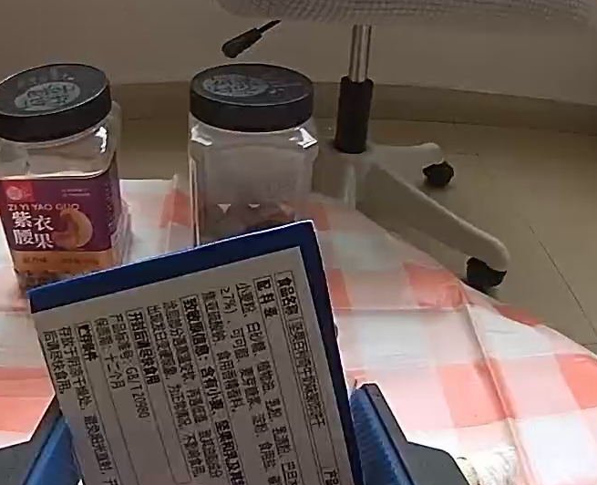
Need the closer of the blue-edged printed carton at [209, 433] and the spot at [385, 136] to the camera. Return JSON.

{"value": "blue-edged printed carton at [209, 433]"}

Tell me the distance between the camera and the spot at [284, 295]. Measure in mm. Return JSON.

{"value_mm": 104}

Looking at this photo, what's the depth of the spot at [324, 245]? Measure in mm. Return JSON.

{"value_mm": 516}

Out of the spot at [57, 79] and the spot at [571, 212], which is closer in? Return JSON.

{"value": "spot at [57, 79]"}

The spot at [260, 477] is how far from the camera? Measure in mm. Return JSON.

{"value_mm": 100}

How far does the spot at [394, 159] lie from the point of view of this shot? Measure in mm. Return JSON.

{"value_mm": 1017}

